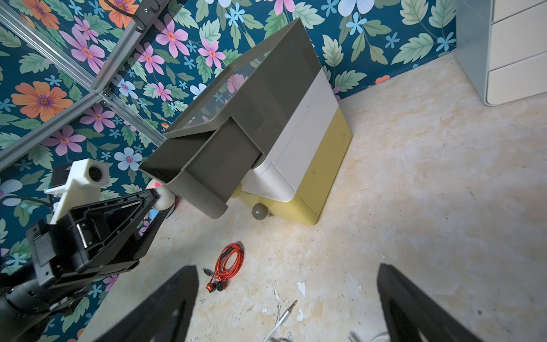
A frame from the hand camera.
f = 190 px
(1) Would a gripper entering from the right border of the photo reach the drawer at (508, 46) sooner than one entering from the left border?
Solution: yes
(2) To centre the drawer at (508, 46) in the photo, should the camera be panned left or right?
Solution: right
